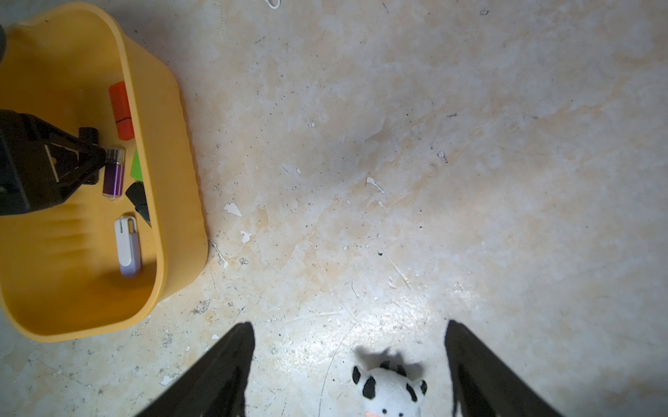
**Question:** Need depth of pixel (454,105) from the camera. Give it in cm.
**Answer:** 20.5 cm.

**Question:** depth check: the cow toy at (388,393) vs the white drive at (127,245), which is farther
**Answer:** The white drive.

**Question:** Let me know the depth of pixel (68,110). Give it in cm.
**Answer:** 25.0 cm.

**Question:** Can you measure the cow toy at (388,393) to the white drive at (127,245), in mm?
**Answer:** 285 mm.

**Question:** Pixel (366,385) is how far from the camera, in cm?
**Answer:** 19.8 cm.

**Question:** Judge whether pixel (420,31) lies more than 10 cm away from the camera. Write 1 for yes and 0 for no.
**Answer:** 1

